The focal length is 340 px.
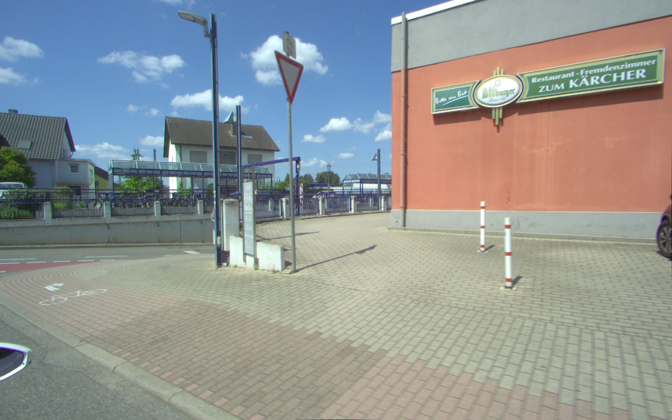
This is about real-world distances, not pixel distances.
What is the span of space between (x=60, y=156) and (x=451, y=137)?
39.0m

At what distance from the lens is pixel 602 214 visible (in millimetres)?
6816

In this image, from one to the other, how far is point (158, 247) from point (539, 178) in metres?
19.4

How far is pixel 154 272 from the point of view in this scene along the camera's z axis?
807cm

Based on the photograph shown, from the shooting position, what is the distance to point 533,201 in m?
7.49

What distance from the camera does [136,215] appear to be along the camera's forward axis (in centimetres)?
2032

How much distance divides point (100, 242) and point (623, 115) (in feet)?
75.3

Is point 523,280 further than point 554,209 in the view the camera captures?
No

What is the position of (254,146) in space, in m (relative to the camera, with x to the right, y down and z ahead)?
(-10.18, -8.31, 42.57)

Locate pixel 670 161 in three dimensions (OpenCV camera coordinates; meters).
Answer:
(6.14, -0.97, 6.32)

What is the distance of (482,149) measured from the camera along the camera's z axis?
8006 millimetres

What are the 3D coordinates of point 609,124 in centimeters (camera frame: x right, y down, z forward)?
(537, -173, 676)

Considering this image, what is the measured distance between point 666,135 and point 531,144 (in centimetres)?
217

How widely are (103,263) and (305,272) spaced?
29.2 ft

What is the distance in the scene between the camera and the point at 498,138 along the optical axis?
7.81 meters

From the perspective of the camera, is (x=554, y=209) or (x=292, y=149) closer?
(x=292, y=149)

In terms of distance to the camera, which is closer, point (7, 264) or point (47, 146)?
point (7, 264)

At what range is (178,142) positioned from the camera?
37.9 metres

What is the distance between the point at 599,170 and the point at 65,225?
22.9m

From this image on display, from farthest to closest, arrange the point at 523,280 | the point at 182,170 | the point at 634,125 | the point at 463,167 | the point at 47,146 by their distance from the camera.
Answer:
1. the point at 47,146
2. the point at 182,170
3. the point at 463,167
4. the point at 634,125
5. the point at 523,280

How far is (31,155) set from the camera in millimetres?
32268

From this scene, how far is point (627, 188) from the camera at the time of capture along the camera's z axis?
667 cm

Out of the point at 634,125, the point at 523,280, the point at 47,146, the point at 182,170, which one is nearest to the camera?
the point at 523,280
